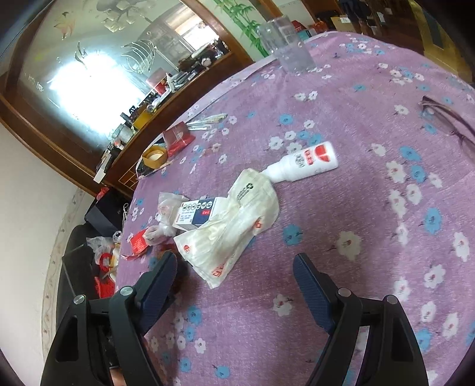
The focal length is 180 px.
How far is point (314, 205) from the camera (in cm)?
17.4
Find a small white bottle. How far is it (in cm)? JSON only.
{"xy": [319, 158], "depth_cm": 16.5}
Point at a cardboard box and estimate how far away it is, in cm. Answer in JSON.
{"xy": [193, 213], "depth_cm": 22.9}
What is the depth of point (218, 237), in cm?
17.7
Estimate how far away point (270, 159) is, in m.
0.245
